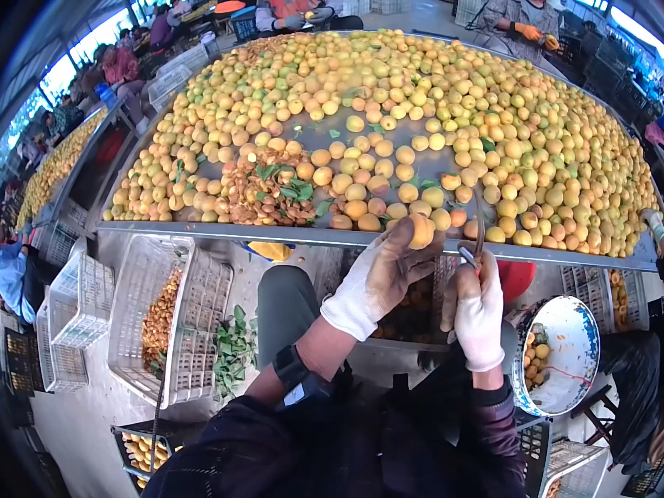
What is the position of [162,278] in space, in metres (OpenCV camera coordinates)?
(-0.739, 0.121, 0.924)

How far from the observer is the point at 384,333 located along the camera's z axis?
30.47 inches

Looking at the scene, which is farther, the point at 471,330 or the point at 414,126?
the point at 414,126

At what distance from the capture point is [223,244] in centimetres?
97.4

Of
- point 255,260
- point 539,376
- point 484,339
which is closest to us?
point 484,339

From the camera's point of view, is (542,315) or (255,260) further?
(255,260)

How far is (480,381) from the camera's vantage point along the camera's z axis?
0.233 metres

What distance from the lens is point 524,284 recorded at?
0.707 meters

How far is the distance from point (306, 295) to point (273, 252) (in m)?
0.422

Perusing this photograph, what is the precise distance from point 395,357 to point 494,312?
0.611 m

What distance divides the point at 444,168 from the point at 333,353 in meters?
0.535

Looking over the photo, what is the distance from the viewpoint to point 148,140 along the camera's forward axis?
723 millimetres

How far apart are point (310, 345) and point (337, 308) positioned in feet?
0.180

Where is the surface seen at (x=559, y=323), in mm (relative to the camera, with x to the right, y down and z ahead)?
(676, 225, 508)

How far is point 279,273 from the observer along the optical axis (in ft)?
1.524

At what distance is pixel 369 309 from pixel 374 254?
0.060m

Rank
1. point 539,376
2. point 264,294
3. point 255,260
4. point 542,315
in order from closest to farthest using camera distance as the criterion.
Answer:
1. point 264,294
2. point 539,376
3. point 542,315
4. point 255,260

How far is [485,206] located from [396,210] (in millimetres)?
217

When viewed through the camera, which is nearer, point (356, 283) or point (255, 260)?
point (356, 283)

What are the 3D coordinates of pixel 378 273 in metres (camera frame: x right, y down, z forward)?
(0.049, 0.026, 0.263)

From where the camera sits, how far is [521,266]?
0.722 m

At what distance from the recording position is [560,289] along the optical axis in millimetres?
736

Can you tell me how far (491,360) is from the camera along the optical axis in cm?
22.3
